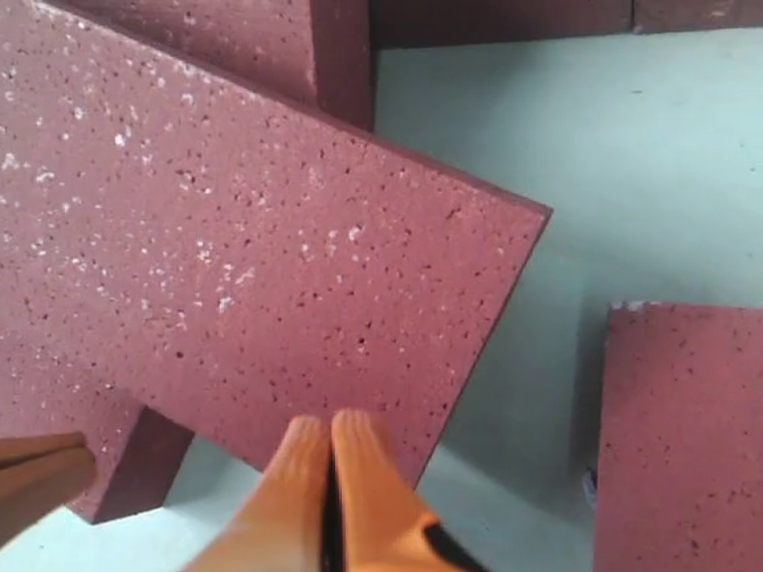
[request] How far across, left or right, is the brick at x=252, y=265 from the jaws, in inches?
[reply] left 1.0 inches
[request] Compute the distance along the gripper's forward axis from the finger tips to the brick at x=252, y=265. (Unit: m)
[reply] 0.102 metres
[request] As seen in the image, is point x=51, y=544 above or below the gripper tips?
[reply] below
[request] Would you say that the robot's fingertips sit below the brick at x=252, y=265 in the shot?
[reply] yes
